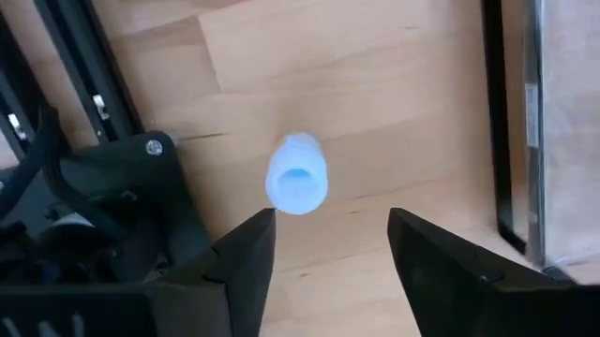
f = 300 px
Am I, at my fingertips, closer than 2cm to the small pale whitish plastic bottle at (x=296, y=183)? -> no
